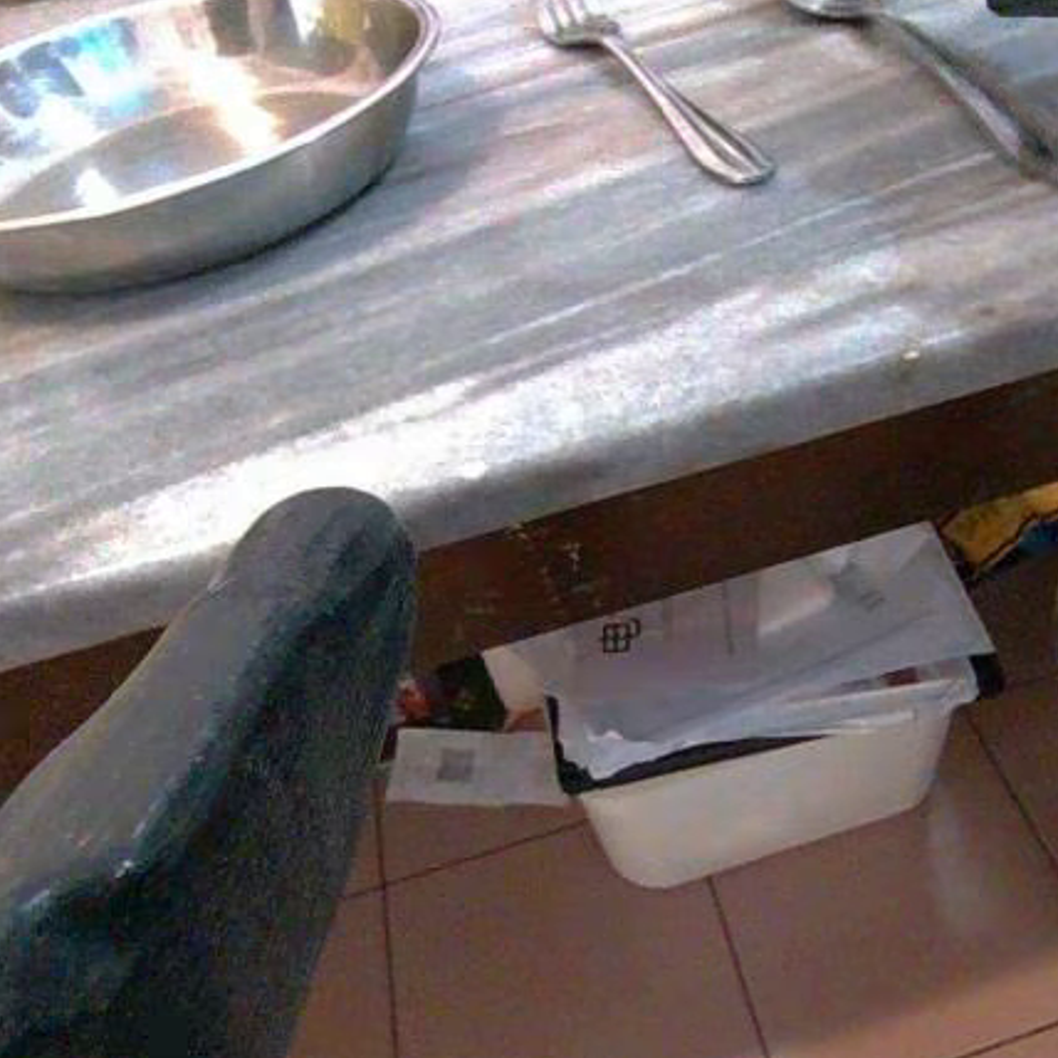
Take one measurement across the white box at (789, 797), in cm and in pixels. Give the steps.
Physical span: about 27.1 cm
Edges: (604, 845), (937, 760)
Span in the image = sqrt((937 - 604)^2 + (845 - 760)^2) = 344 px
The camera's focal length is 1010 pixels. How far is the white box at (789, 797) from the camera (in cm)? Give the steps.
Distance from the camera = focal length * physical span / span in the image = 1010 * 27.1 / 344 = 79.6 cm
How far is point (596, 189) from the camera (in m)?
0.277
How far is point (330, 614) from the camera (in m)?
0.078
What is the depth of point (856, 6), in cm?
32.4
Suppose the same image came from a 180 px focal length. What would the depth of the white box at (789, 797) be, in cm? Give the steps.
Distance from the camera = focal length * physical span / span in the image = 180 * 27.1 / 344 = 14.2 cm
